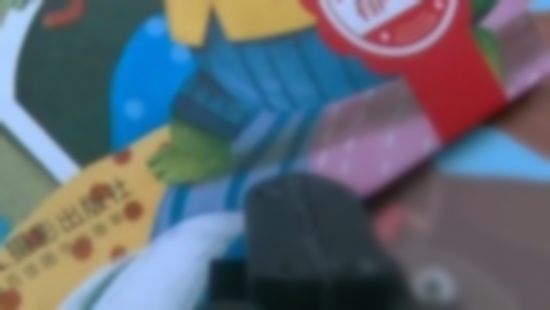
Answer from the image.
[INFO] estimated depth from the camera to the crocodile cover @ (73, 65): 9.9 centimeters
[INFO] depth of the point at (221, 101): 10.2 centimeters
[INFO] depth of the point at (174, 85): 10.1 centimeters
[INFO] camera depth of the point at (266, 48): 10.4 centimeters
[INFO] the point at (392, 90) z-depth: 10.5 centimeters
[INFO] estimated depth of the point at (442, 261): 11.2 centimeters
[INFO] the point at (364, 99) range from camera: 10.4 centimeters
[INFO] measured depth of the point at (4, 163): 9.5 centimeters
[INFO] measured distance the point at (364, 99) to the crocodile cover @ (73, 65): 4.9 centimeters
